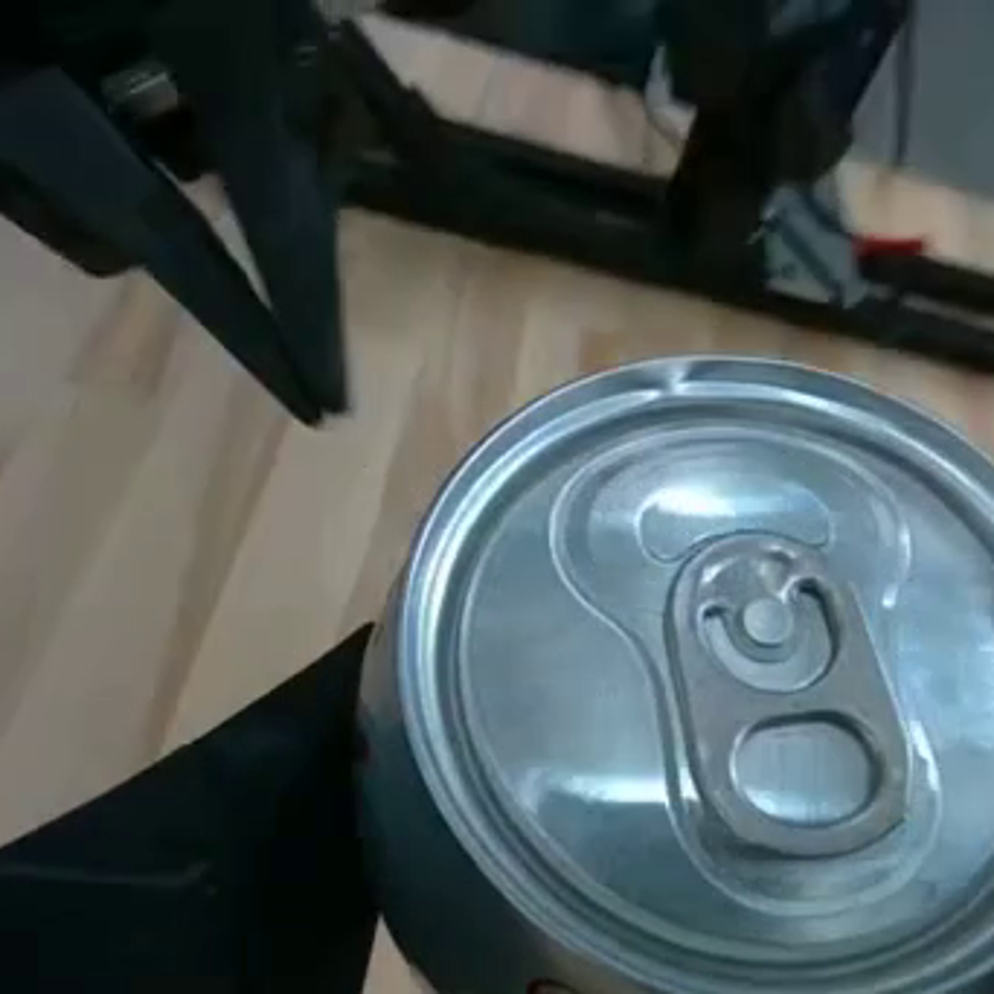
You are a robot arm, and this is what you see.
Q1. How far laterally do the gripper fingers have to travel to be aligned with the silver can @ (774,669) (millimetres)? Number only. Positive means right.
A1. +1

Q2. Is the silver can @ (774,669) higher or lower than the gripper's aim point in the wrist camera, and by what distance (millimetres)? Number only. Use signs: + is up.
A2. +16

